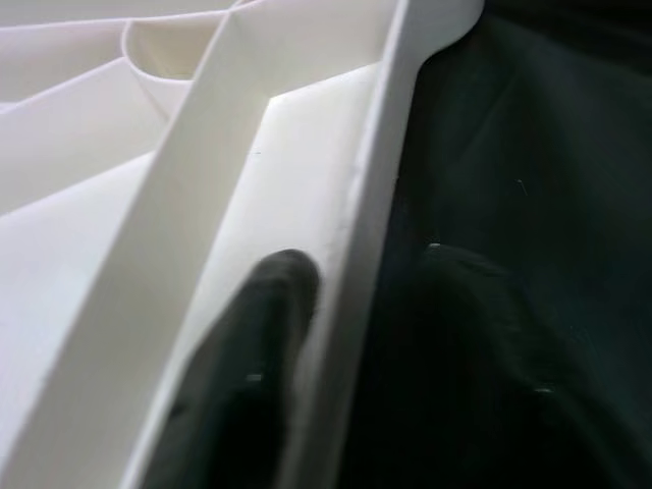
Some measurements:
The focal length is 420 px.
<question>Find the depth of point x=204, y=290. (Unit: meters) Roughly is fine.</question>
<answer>0.14</answer>
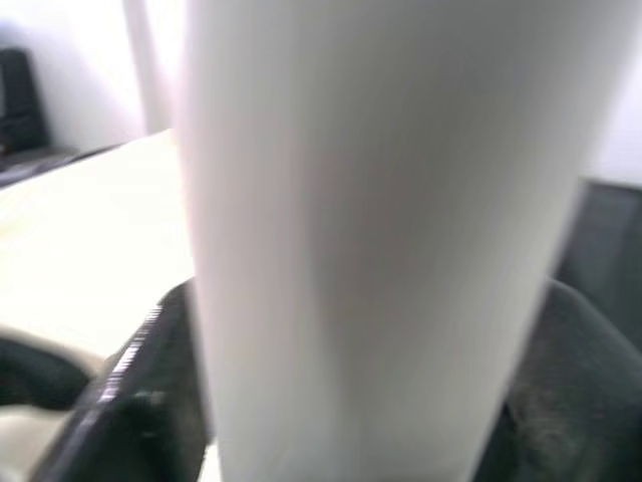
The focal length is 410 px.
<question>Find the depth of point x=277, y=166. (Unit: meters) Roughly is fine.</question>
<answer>0.05</answer>
